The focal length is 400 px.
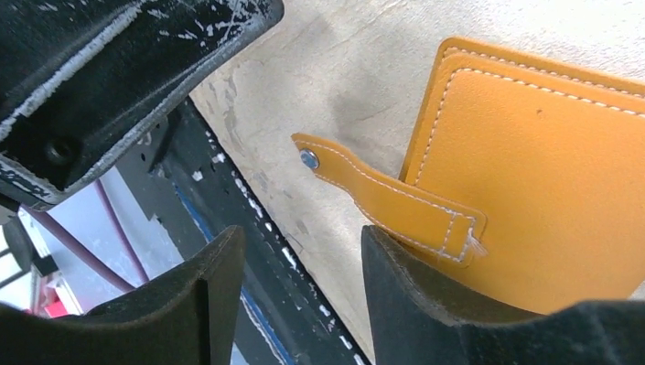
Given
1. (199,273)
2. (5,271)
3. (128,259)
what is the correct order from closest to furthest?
(199,273) < (128,259) < (5,271)

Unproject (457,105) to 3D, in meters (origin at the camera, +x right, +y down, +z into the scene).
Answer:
(0.041, -0.023, 0.122)

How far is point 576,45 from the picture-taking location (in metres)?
0.117

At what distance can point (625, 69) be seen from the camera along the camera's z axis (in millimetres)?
112

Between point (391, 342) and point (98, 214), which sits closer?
point (391, 342)

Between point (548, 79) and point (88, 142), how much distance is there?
0.127 meters

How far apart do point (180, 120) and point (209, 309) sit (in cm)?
18.9

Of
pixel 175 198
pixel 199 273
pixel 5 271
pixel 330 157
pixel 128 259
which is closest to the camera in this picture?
pixel 199 273

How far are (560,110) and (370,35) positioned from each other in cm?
7.5

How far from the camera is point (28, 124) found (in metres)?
0.098

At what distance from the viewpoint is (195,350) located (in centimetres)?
8.2

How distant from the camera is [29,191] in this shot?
3.95 inches

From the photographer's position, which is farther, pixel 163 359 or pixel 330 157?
pixel 330 157

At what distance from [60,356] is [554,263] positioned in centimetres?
12.6

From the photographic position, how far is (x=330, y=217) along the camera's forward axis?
20.2cm

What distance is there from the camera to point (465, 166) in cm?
12.5

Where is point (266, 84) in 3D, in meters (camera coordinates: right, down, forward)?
(-0.028, -0.049, 0.201)

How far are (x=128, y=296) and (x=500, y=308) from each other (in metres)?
0.074

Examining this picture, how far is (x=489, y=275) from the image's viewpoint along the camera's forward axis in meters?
0.129

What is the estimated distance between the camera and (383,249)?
0.379 feet

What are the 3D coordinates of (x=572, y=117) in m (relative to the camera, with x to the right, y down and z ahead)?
(0.067, -0.017, 0.109)

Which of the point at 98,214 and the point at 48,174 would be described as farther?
the point at 98,214

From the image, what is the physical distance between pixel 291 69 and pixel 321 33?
0.024m
